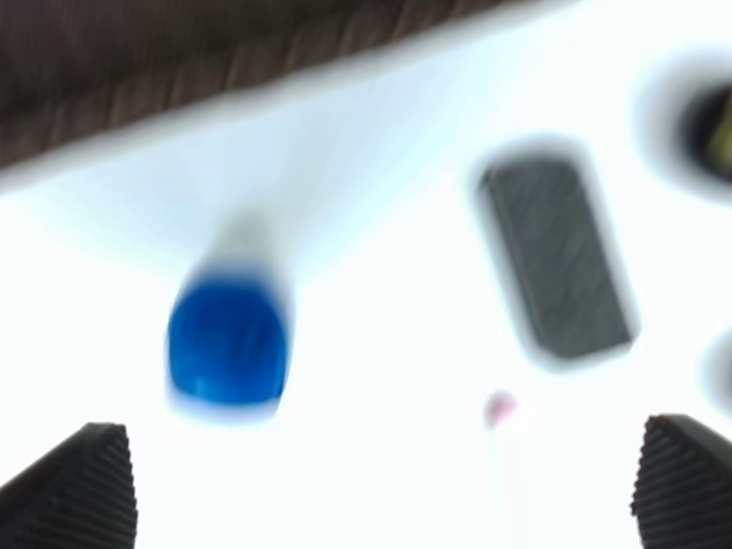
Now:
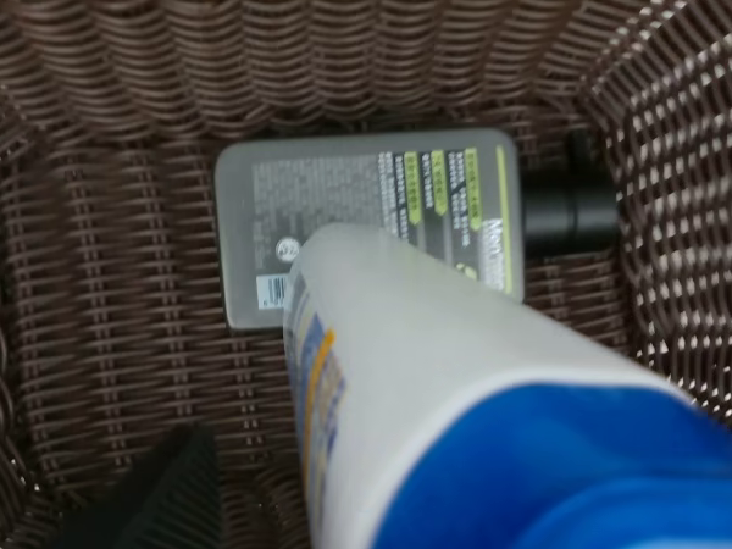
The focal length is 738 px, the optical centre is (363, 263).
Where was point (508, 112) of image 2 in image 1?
out of view
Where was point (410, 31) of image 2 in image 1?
out of view
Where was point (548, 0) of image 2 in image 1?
out of view
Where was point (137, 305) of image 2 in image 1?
out of view
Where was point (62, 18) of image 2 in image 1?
out of view
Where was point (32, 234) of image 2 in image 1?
out of view
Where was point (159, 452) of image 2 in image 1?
on the gripper
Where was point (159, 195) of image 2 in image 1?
out of view
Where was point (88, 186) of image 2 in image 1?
out of view
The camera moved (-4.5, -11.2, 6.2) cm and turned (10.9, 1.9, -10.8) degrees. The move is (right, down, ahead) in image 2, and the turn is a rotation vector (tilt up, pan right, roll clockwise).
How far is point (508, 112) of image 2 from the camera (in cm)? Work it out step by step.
In image 1: out of view, so can't triangulate
Estimated depth: about 29.7 cm
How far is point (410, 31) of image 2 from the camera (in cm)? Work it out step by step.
In image 1: out of view, so can't triangulate
Estimated depth: about 24.6 cm
